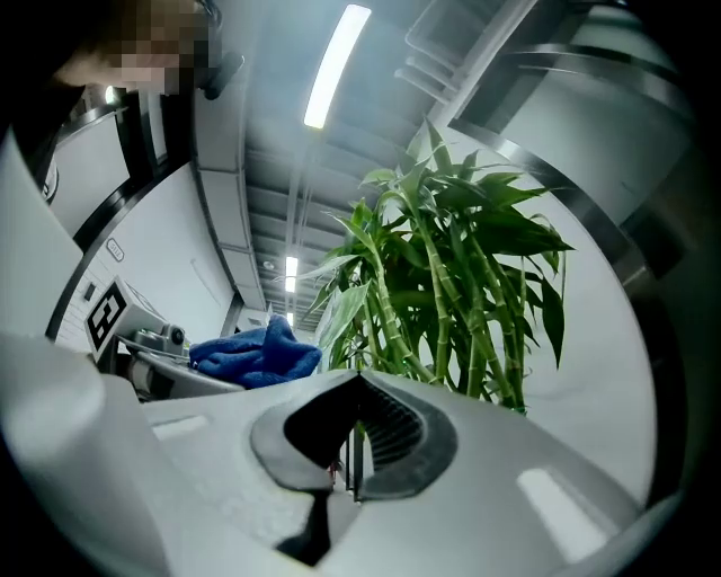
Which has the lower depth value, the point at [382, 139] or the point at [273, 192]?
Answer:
the point at [382, 139]
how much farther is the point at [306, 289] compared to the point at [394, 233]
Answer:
3.68m
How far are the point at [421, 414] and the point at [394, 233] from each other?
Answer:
0.34m
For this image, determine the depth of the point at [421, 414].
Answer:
0.06m
